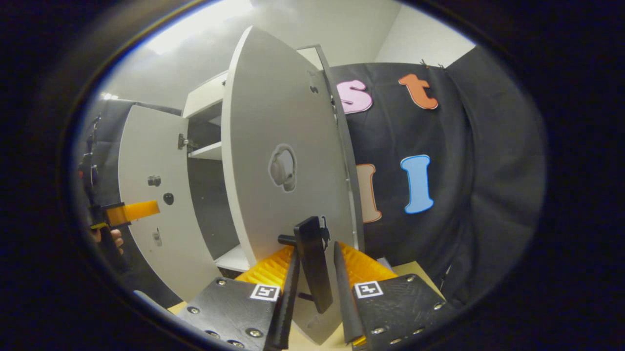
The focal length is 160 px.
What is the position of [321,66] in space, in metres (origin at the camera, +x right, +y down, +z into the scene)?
(0.022, -0.340, 0.312)

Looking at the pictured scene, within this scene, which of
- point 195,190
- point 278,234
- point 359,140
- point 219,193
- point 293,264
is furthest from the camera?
point 359,140

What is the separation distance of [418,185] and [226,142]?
0.747m

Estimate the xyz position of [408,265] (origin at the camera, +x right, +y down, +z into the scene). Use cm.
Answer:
(54.6, 56.6, 64.2)

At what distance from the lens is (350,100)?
0.667 metres

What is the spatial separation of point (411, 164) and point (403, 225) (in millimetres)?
336

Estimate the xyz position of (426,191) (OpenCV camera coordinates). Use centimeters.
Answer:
(52.9, 6.8, 59.5)

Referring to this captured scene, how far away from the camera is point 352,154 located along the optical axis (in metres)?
0.309

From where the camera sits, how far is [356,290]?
0.059 m

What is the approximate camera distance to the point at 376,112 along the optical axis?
0.635 meters

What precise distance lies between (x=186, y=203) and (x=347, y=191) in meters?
0.491

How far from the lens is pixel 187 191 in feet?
1.298

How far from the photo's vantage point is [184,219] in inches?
14.02

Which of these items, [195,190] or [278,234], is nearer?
[278,234]

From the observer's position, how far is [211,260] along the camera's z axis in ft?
1.329

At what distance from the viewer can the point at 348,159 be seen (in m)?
0.308

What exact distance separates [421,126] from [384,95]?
0.817ft

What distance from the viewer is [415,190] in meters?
0.611

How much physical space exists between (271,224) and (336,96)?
33.0cm

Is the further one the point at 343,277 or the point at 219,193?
the point at 219,193

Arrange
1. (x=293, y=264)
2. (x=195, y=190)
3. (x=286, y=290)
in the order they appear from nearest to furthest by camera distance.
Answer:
1. (x=286, y=290)
2. (x=293, y=264)
3. (x=195, y=190)

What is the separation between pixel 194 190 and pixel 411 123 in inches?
37.68

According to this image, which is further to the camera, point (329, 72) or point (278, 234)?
point (329, 72)
